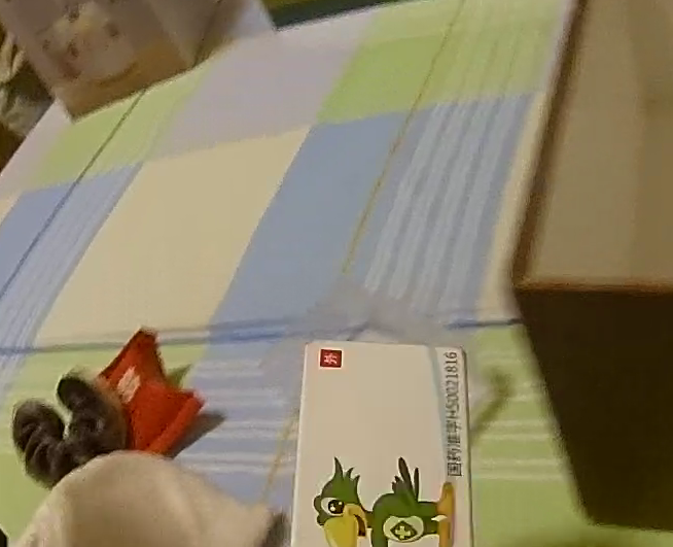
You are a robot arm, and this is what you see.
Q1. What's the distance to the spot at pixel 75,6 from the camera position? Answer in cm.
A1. Roughly 60.6cm.

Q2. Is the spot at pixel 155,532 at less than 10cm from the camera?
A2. No.

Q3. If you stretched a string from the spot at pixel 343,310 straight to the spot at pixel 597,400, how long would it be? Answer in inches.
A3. Around 7.5in.

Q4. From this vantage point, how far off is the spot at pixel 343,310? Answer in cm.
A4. Its depth is about 37.0cm.

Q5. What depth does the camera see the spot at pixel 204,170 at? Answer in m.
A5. Depth: 0.520m.

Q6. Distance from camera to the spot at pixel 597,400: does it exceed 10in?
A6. No.

